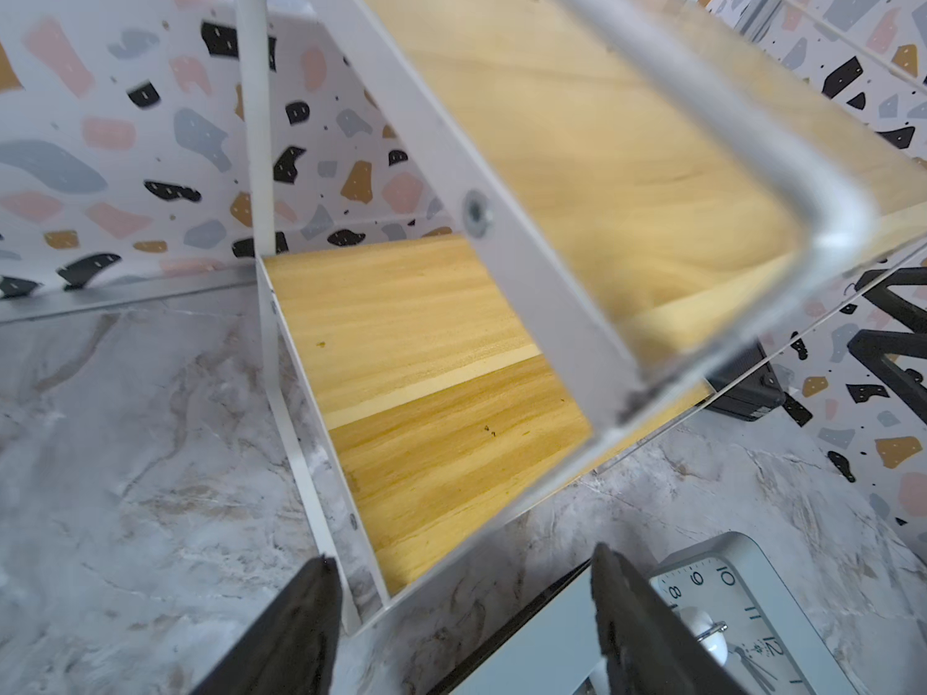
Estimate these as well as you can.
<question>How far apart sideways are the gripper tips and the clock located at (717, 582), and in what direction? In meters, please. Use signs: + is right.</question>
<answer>+0.203</answer>
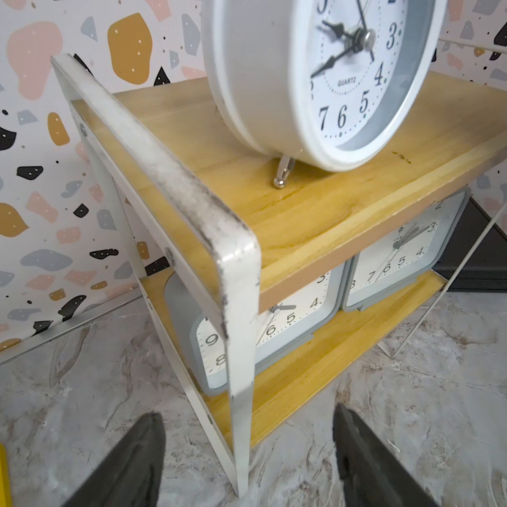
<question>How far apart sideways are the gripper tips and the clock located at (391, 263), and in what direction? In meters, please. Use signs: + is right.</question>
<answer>+0.139</answer>
